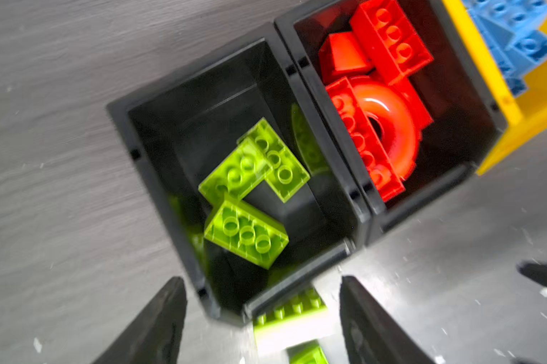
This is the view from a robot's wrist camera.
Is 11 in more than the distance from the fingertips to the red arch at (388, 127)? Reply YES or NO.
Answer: YES
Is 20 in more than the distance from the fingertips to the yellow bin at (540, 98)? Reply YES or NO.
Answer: YES
